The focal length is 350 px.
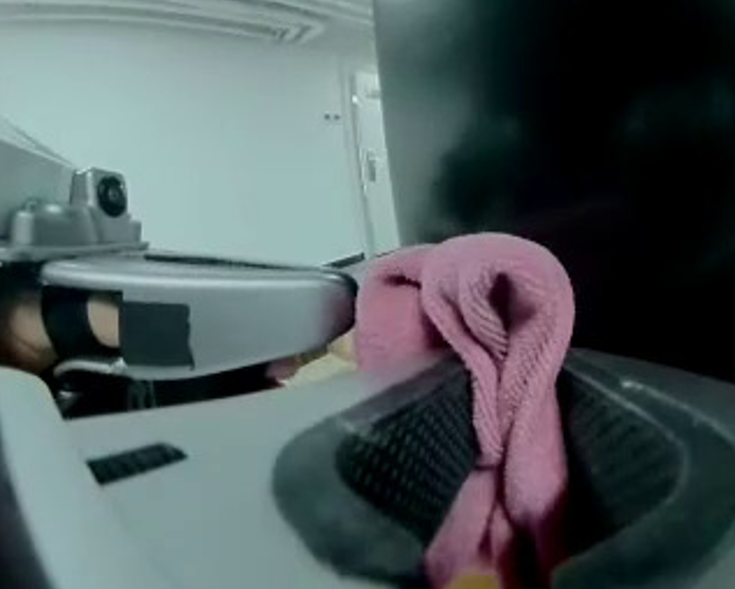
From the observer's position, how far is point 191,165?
2.78 meters

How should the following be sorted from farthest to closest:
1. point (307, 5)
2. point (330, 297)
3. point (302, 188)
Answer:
point (302, 188) > point (307, 5) > point (330, 297)

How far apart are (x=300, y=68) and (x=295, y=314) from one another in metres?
3.68

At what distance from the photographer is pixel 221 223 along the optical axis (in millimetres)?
2998

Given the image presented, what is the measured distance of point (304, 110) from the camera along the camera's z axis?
3.19 metres

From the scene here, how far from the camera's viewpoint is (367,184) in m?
3.71

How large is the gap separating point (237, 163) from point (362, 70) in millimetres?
1683

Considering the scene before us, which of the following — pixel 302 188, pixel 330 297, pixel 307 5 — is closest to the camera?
pixel 330 297

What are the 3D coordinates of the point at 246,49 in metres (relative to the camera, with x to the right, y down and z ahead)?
(-1.231, -2.008, 2.757)

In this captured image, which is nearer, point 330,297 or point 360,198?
point 330,297

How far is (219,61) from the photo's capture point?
266.7cm

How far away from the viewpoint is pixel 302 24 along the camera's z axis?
261.2 cm

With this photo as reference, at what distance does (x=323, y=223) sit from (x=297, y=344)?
3.49 metres

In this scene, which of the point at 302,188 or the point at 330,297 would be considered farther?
the point at 302,188

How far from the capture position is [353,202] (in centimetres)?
368.3

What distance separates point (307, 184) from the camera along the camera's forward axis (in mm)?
3363

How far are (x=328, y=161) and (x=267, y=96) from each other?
83.4 centimetres

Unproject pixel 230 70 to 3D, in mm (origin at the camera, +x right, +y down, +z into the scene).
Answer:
(-1311, -1769, 2743)

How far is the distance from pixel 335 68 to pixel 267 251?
1.93m

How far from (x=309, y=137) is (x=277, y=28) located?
1047mm

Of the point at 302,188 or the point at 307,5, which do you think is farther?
the point at 302,188

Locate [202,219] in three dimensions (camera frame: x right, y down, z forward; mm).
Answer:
(-1337, -528, 2905)

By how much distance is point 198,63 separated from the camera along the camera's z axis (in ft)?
8.48
